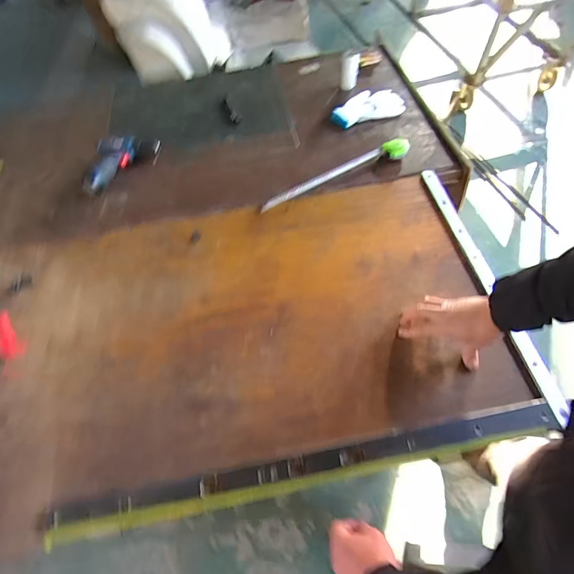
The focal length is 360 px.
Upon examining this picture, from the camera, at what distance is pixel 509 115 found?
7.192ft

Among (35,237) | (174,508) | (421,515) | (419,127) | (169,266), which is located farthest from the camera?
(421,515)

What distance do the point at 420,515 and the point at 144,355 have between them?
41.62 inches

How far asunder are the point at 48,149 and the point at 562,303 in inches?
53.31

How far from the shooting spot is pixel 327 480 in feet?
1.933

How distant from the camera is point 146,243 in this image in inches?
33.30

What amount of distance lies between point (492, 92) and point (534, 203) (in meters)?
0.815

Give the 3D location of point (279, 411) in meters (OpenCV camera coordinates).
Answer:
(-0.013, 0.228, 0.658)

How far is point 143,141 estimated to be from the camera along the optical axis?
1053 millimetres

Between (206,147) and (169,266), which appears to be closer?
(169,266)

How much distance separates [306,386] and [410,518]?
83.6cm

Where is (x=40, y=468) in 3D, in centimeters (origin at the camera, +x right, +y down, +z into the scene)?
(-43.7, 32.2, 63.6)

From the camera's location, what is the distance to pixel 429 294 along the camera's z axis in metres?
0.736

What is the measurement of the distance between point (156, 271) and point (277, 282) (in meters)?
0.281

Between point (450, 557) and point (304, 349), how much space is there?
93.0cm

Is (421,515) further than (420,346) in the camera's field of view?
Yes

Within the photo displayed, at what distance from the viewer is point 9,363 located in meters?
0.725

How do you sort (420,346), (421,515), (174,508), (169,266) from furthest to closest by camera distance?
(421,515) → (169,266) → (420,346) → (174,508)

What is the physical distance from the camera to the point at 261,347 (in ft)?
2.402

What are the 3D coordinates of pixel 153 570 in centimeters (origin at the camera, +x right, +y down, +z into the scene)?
(-42.8, 91.0, 115.1)

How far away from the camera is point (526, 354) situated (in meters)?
0.691

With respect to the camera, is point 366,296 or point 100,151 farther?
point 100,151

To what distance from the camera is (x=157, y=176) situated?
102.9 centimetres
